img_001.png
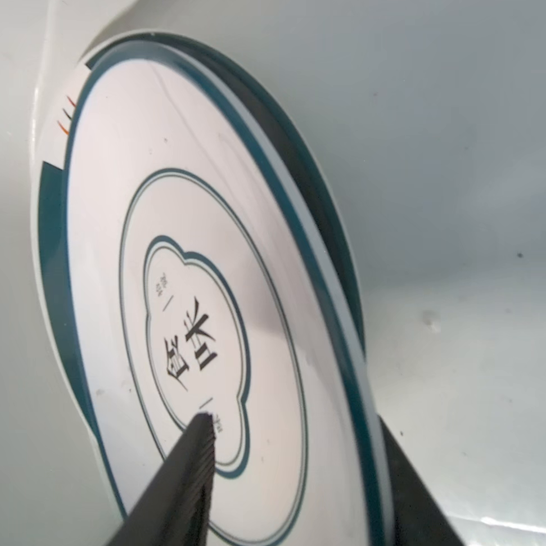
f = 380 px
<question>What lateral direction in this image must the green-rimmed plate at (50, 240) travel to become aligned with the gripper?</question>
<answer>right</answer>
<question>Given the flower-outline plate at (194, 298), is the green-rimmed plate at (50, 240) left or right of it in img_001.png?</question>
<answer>left</answer>
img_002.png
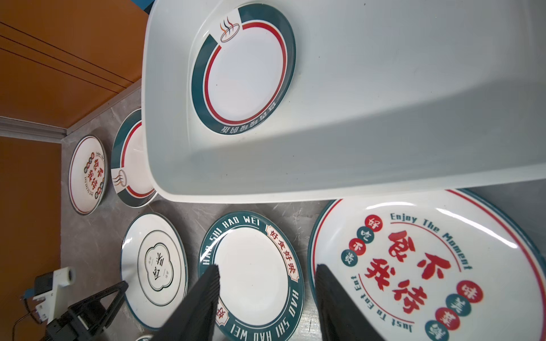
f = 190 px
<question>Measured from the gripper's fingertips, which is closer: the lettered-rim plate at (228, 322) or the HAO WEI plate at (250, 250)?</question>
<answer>the HAO WEI plate</answer>
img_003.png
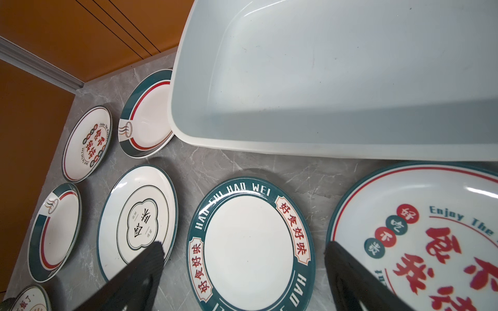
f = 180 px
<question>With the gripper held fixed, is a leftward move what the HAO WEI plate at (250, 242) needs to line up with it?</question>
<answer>yes</answer>
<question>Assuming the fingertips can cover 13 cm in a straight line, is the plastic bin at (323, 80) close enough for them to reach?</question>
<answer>no</answer>
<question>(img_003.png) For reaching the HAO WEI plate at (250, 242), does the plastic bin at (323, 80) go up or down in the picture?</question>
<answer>down</answer>
